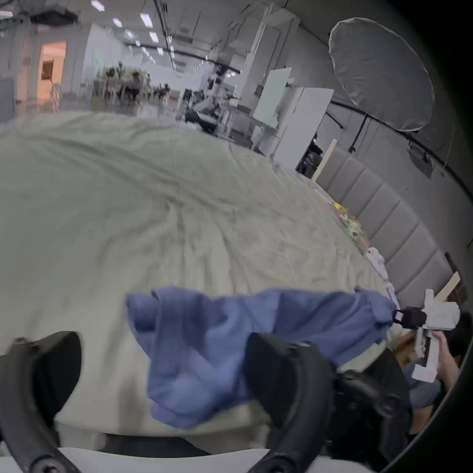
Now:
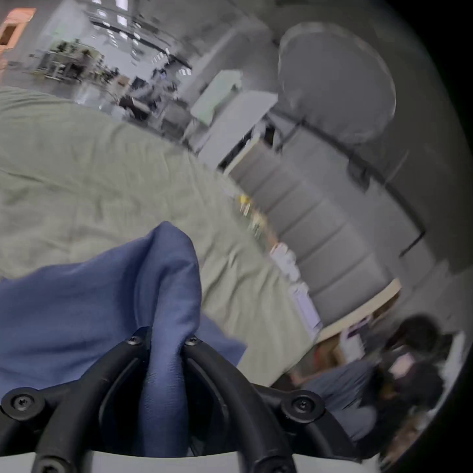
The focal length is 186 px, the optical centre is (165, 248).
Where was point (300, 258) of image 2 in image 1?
[387, 259]
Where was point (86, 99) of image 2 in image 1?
[153, 117]
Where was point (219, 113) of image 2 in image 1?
[282, 115]
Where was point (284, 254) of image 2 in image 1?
[375, 257]
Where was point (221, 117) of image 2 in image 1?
[285, 119]
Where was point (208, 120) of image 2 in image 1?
[274, 123]
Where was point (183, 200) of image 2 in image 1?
[309, 215]
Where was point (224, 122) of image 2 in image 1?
[290, 124]
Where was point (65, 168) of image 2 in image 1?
[239, 193]
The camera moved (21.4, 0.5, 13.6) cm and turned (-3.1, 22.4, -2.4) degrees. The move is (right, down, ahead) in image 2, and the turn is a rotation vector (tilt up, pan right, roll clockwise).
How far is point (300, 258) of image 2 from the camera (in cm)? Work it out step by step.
In image 1: (387, 259)
Lens distortion: too large to triangulate
Estimated depth ≈ 68.7 cm
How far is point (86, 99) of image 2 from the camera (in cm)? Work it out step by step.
In image 1: (153, 117)
Lens distortion: too large to triangulate
Estimated depth ≈ 268.4 cm
